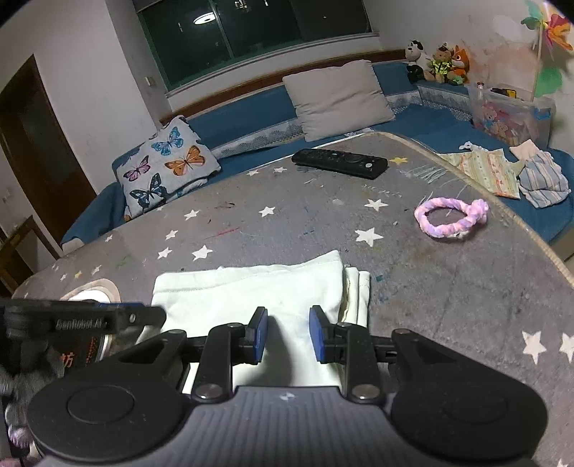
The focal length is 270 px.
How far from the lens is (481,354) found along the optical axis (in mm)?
128

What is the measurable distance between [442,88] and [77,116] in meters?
2.63

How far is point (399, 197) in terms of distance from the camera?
0.28 metres

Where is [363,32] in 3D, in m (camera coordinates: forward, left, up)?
(1.881, -0.742, 2.104)

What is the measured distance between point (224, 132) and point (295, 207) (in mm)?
1550

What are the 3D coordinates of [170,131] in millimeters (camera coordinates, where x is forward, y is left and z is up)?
(1464, 752, 750)

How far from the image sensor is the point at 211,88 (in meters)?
2.00

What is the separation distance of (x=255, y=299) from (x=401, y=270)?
119 millimetres

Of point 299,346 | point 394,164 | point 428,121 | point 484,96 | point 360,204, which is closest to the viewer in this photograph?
point 299,346

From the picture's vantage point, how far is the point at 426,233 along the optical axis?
8.84 inches

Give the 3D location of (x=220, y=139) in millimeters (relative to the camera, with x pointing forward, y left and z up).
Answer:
(1645, 454, 733)

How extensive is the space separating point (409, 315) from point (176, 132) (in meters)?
1.71

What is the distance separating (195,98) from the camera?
2.03 m

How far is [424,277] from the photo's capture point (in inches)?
7.50

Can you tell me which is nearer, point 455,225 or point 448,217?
point 455,225

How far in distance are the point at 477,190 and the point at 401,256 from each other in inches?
5.74

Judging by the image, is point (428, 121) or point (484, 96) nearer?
point (484, 96)

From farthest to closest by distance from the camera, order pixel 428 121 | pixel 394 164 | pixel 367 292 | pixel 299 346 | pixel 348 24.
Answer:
pixel 348 24, pixel 428 121, pixel 394 164, pixel 367 292, pixel 299 346

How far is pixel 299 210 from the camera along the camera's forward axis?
0.32 meters

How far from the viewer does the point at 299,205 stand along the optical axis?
329 mm

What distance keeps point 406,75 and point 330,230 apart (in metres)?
1.84

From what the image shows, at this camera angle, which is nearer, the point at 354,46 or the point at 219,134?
the point at 219,134

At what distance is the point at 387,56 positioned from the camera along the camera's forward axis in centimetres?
167.0
